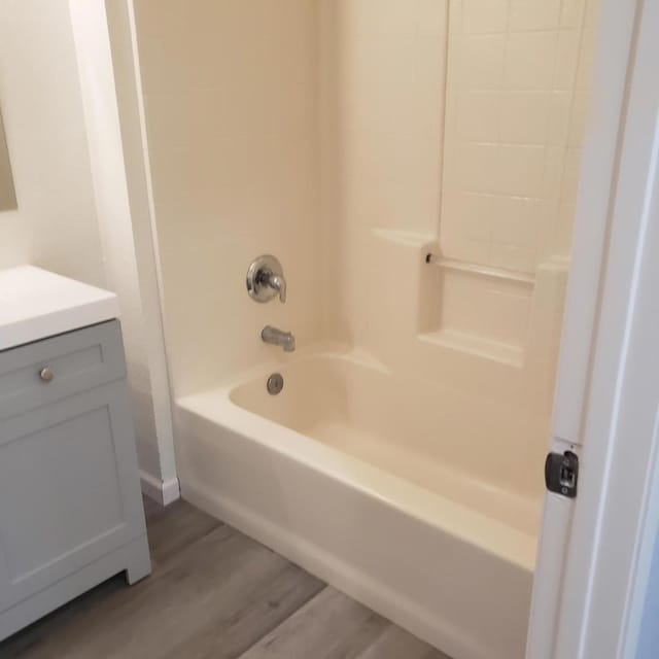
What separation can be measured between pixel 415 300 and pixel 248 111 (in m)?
0.83

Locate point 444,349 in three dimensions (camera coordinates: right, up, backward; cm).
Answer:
(38, -7, -225)

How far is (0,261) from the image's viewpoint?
2.03 metres

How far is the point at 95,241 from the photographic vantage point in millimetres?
2176

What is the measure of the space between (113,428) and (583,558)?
1.31 metres

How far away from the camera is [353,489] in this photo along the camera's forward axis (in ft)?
5.77

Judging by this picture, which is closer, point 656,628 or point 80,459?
point 656,628

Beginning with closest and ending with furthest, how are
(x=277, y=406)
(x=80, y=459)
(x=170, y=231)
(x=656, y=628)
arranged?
1. (x=656, y=628)
2. (x=80, y=459)
3. (x=170, y=231)
4. (x=277, y=406)

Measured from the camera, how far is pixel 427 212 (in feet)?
7.32

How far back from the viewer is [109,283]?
2.21m

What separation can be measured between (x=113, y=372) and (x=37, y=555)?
0.49 m

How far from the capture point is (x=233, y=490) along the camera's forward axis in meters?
2.17

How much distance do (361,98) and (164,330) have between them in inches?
40.5

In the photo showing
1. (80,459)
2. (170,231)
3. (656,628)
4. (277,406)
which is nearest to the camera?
(656,628)

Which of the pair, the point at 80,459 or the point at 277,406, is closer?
the point at 80,459

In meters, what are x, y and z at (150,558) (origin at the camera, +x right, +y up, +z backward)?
(-0.54, -0.70, -2.05)

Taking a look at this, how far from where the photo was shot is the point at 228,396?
2.25 meters

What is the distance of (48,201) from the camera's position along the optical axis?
2096mm

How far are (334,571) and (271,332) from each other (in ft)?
2.90

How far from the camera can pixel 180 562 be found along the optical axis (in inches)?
80.4

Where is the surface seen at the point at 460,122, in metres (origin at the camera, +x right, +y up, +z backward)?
(0.40, 0.63, -2.06)

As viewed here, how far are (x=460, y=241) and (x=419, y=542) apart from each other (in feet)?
3.22
